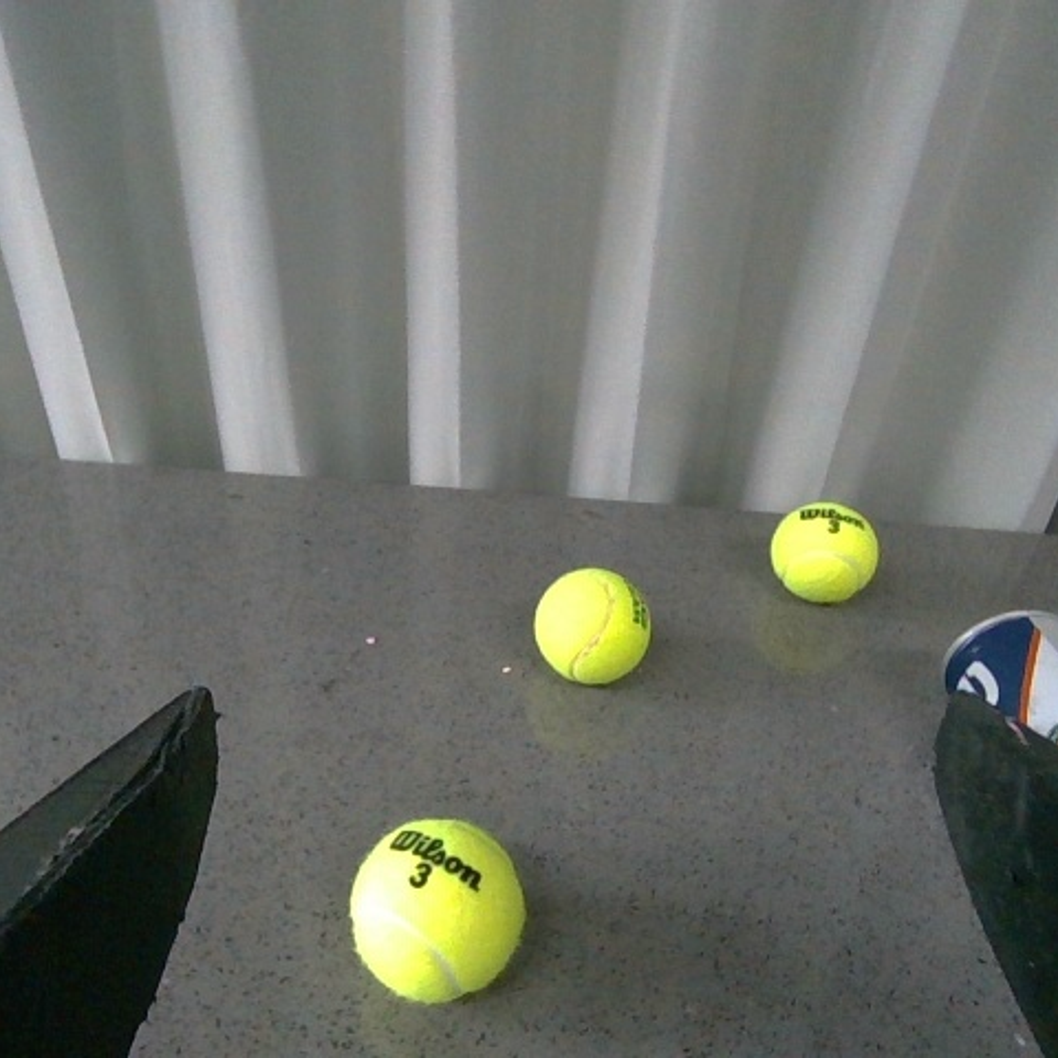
(1) which direction in depth does the yellow ball seen at column 825, row 549 travel to get to the tennis ball seen at column 437, row 898: farther from the camera or closer to it?
Solution: closer
(2) Is the tennis ball seen at column 437, row 898 narrow enough for the jaws at an opening of 3 centimeters?
Solution: nope
(3) Is the 20 centimeters opening of the gripper too small for the yellow ball seen at column 825, row 549?
Solution: nope
(4) From the camera's view, does the yellow ball seen at column 825, row 549 sit to the right or to the left of the can seen at column 1026, row 660?
Solution: left
(5) To get to the can seen at column 1026, row 660, what vertical direction in the photo does the tennis ball seen at column 437, row 898 need to move in?
Solution: up
(6) The tennis ball seen at column 437, row 898 stays put; if you carried the yellow ball seen at column 825, row 549 there, would you move it right or left across the image?
Solution: left
(7) Moving the yellow ball seen at column 825, row 549 toward the tennis ball seen at column 437, row 898: up or down, as seen in the picture?
Solution: down
